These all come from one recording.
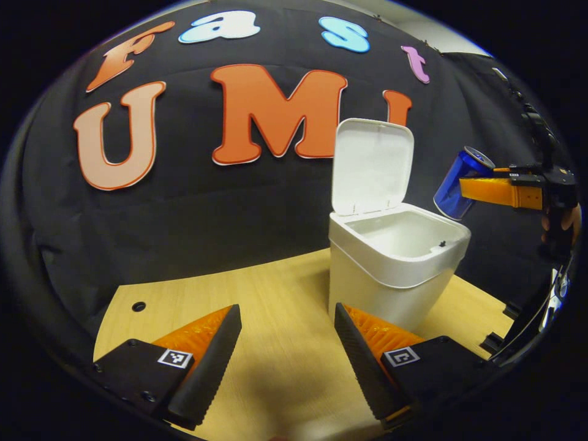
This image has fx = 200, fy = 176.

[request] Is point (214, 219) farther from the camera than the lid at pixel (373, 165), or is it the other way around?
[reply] point (214, 219)
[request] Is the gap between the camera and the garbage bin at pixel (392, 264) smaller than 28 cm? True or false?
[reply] true
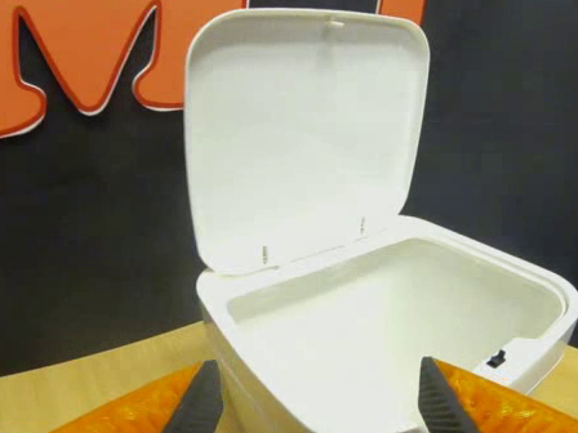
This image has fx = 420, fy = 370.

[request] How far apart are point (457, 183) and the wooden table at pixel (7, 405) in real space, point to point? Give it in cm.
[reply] 84.5 cm
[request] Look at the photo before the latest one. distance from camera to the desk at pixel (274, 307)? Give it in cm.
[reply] 47.6 cm
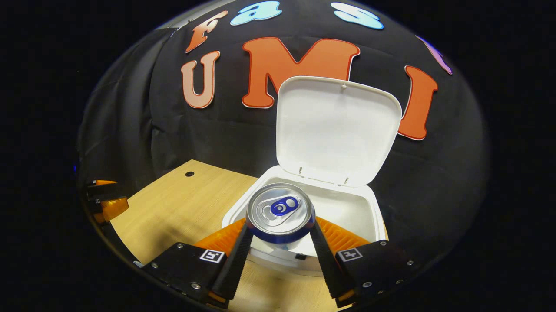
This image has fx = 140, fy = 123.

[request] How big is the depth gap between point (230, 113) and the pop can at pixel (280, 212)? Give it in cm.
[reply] 36.2 cm
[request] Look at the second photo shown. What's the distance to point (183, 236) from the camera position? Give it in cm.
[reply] 51.6 cm
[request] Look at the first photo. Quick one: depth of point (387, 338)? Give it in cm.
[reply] 8.4 cm
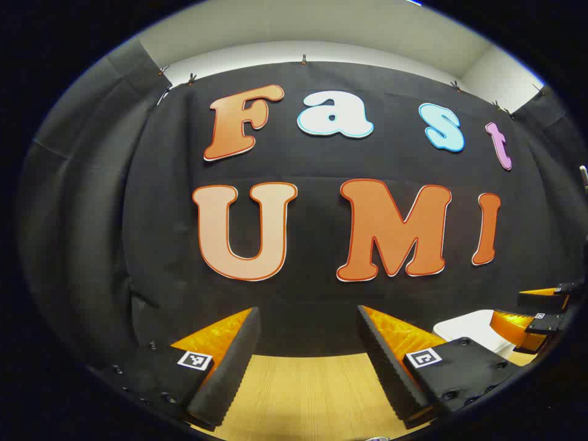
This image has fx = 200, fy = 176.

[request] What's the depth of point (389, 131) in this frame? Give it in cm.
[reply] 47.2 cm
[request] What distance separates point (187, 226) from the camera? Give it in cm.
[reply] 49.3 cm
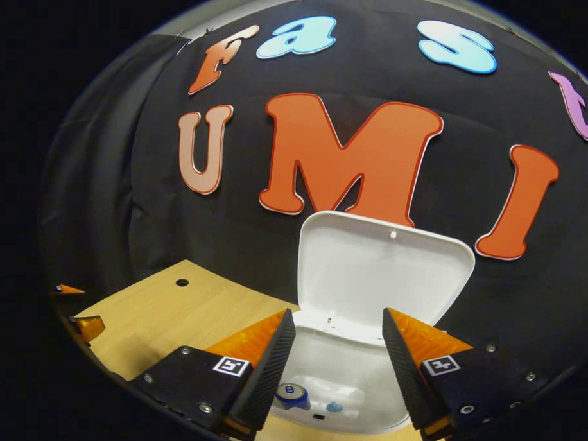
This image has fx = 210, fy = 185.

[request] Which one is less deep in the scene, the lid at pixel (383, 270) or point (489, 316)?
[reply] the lid at pixel (383, 270)
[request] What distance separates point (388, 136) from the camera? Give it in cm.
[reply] 29.6 cm
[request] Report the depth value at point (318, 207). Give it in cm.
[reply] 40.6 cm
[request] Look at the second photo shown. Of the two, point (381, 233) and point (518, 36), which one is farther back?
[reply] point (518, 36)
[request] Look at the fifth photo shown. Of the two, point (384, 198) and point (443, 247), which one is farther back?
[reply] point (384, 198)
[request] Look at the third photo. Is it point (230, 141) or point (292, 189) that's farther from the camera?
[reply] point (230, 141)
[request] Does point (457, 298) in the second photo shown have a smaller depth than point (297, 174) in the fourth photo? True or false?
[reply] true
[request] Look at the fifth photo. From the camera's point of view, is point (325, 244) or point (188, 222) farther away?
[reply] point (188, 222)
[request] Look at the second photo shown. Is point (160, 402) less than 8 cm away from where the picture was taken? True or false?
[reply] false
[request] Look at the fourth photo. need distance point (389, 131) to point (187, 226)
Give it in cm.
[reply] 65.7 cm
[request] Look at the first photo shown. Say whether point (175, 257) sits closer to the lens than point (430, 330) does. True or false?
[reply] false
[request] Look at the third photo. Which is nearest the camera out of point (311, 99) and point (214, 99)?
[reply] point (311, 99)
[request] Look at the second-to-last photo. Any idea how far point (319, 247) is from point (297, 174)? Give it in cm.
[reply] 21.3 cm
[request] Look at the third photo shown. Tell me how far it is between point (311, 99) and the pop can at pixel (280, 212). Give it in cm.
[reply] 15.7 cm
